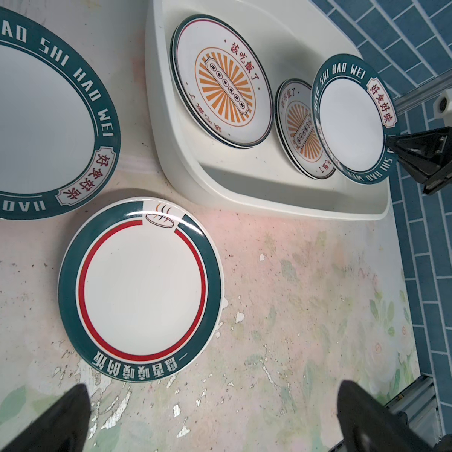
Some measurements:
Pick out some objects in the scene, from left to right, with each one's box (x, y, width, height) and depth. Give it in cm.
1. white plastic basin: [145, 0, 245, 220], 44.5 cm
2. white plate with orange print: [170, 14, 103, 134], 37.3 cm
3. white plate with orange print: [275, 78, 60, 101], 47.0 cm

